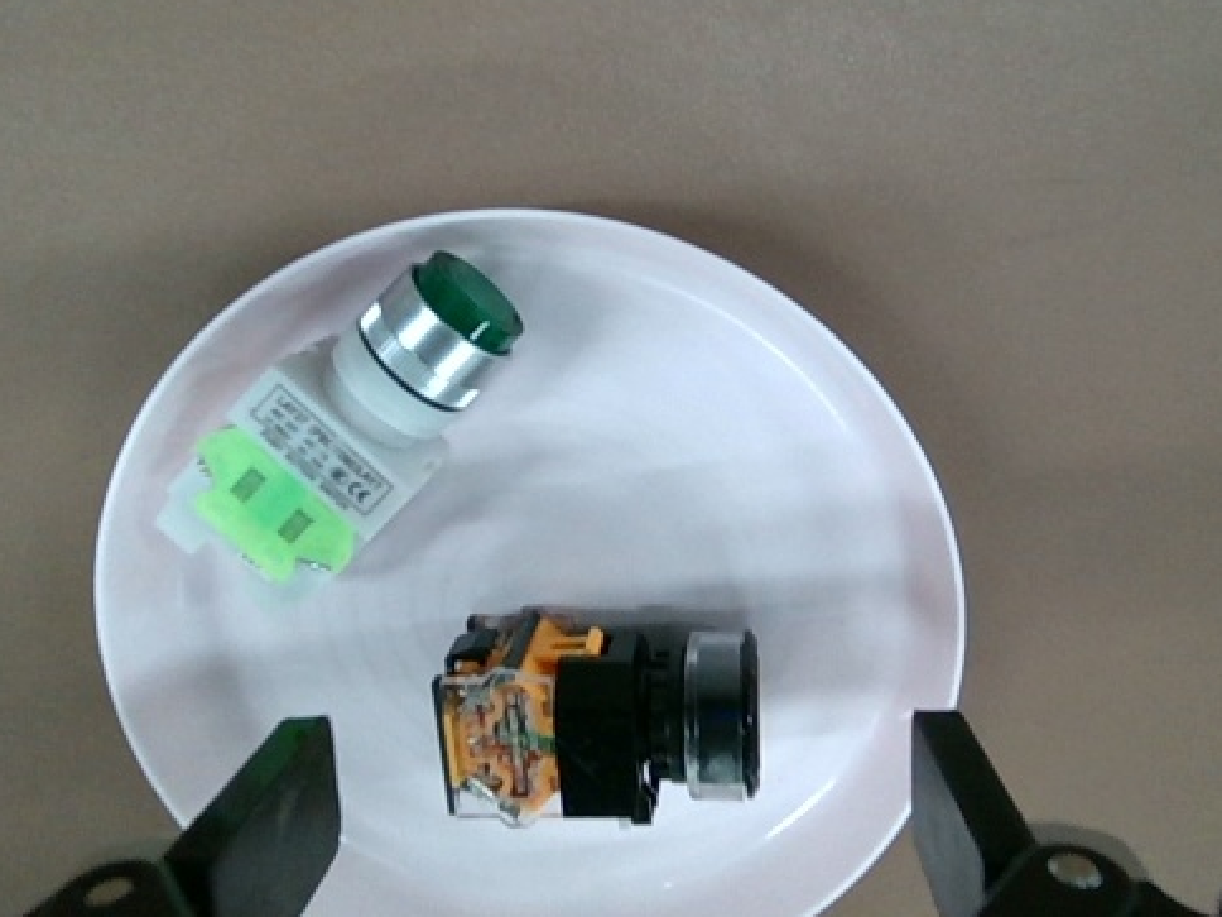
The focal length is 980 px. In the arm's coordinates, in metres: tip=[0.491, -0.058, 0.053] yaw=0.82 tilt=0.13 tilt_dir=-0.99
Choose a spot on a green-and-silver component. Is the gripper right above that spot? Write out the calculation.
Green-and-silver component: pixel (352, 435)
Going straight down, the gripper lands at: (644, 576)
Offset right in the picture ≈ -0.053 m
Offset up in the picture ≈ 0.042 m
Picture right, in the arm's axes = (cos(yaw), sin(yaw)) = (cos(0.82), sin(0.82)) = (0.682, 0.731)
Picture up, in the arm's axes = (-sin(yaw), cos(yaw)) = (-0.731, 0.682)
Move = offset right · picture right + offset up · picture up = -0.053 · (0.682, 0.731) + 0.042 · (-0.731, 0.682) = (-0.067, -0.010) m
Goal = tip + move = (0.491, -0.058) + (-0.067, -0.010) = (0.424, -0.068) m
Length of the move = √((-0.067)² + (-0.010)²) = 0.068 m
Lined up (within 0.02 m)? 0.068 ≥ 0.02, so no
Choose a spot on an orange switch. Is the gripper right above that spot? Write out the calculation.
Orange switch: pixel (592, 718)
Going straight down, the gripper lands at: (644, 576)
Offset right in the picture ≈ -0.009 m
Offset up in the picture ≈ -0.017 m
Picture right, in the arm's axes = (cos(yaw), sin(yaw)) = (cos(0.82), sin(0.82)) = (0.682, 0.731)
Picture up, in the arm's axes = (-sin(yaw), cos(yaw)) = (-0.731, 0.682)
Move = offset right · picture right + offset up · picture up = -0.009 · (0.682, 0.731) + (-0.017) · (-0.731, 0.682) = (0.006, -0.018) m
Goal = tip + move = (0.491, -0.058) + (0.006, -0.018) = (0.497, -0.076) m
Length of the move = √(0.006² + (-0.018)²) = 0.019 m
Lined up (within 0.02 m)? 0.019 < 0.02, so yes
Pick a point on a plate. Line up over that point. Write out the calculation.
Plate: pixel (708, 420)
Going straight down, the gripper lands at: (644, 576)
Offset right in the picture ≈ 0.015 m
Offset up in the picture ≈ 0.037 m
Picture right, in the arm's axes = (cos(yaw), sin(yaw)) = (cos(0.82), sin(0.82)) = (0.682, 0.731)
Picture up, in the arm's axes = (-sin(yaw), cos(yaw)) = (-0.731, 0.682)
Move = offset right · picture right + offset up · picture up = 0.015 · (0.682, 0.731) + 0.037 · (-0.731, 0.682) = (-0.017, 0.036) m
Goal = tip + move = (0.491, -0.058) + (-0.017, 0.036) = (0.474, -0.022) m
Length of the move = √((-0.017)² + 0.036²) = 0.040 m
Lined up before moving (within 0.02 m)? 0.040 ≥ 0.02, so no
